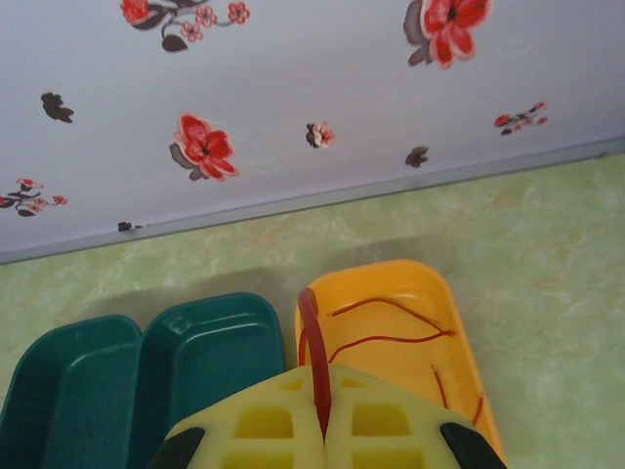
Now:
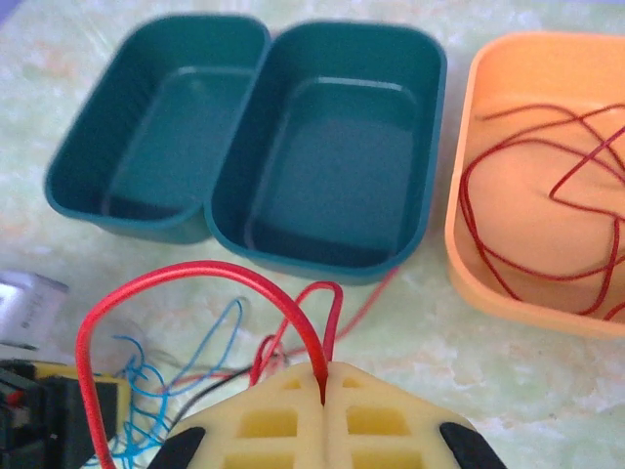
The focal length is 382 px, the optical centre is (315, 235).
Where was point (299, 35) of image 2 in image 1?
[161, 321]
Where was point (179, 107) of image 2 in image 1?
[82, 397]
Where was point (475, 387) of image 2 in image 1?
out of view
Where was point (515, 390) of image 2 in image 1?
out of view
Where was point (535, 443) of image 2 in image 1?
out of view
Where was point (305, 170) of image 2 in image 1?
hidden
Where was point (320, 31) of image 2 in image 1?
[178, 312]
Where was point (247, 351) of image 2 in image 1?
out of view
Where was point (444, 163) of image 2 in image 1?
hidden
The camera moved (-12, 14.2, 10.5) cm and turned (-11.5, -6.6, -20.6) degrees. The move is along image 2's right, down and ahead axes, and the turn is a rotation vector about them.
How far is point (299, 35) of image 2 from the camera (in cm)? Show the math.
In image 1: (161, 321)
Lens distortion: small
Without the rotation = (161, 321) rotated by (11.5, 6.6, 20.6) degrees = (205, 194)
Disparity in y = 194 - 35 = 159 px
Pixels from centre = 194 - 235 = -41 px
Depth = (focal length * move down - pixels from centre * move ahead) / disparity = (382 * 14.2 - (-41) * 10.5) / 159 = (5424.4 - (-430.5)) / 159 = 5854.9 / 159 = 36.8 cm
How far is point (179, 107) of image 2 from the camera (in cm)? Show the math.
In image 1: (82, 397)
Lens distortion: small
Without the rotation = (82, 397) rotated by (11.5, 6.6, 20.6) degrees = (121, 233)
Disparity in y = 233 - 107 = 126 px
Pixels from centre = 233 - 235 = -2 px
Depth = (focal length * move down - pixels from centre * move ahead) / disparity = (382 * 14.2 - (-2) * 10.5) / 126 = (5424.4 - (-21)) / 126 = 5445.4 / 126 = 43.2 cm
